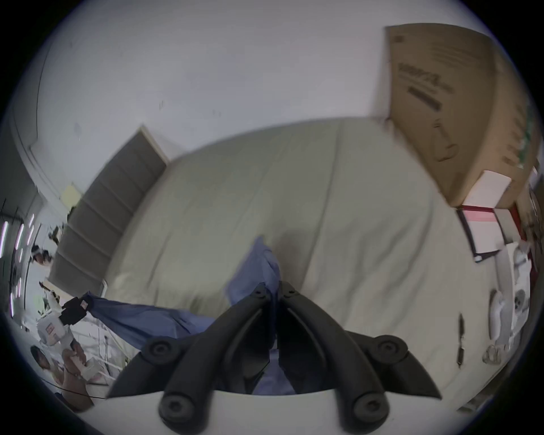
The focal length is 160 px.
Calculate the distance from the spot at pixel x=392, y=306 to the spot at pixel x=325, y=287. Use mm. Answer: 144 mm.
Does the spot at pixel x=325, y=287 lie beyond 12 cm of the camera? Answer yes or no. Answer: Yes.
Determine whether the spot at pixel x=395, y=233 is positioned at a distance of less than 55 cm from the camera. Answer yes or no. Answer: Yes.
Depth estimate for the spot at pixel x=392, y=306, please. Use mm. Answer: 215 mm.
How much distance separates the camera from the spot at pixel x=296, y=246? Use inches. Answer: 13.8 in.
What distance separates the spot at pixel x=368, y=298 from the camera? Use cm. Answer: 24.2 cm.
